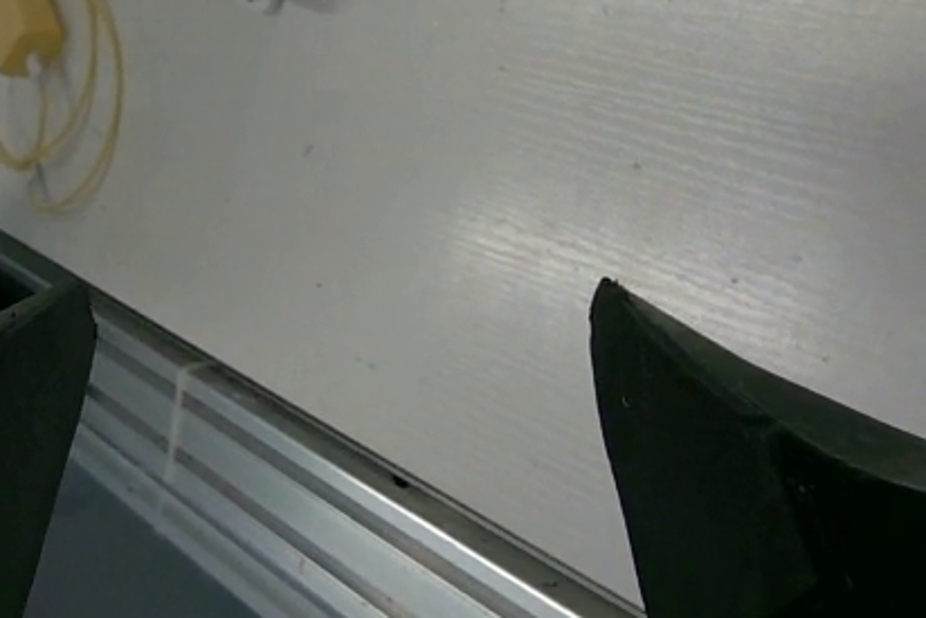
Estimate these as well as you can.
Only counting the approach direction, the metal rail seen at (374, 493) is forward of the fingertip plane by 0.053 meters.
To line the gripper up with the metal rail seen at (374, 493), it needs to move 0.007 meters to the right.
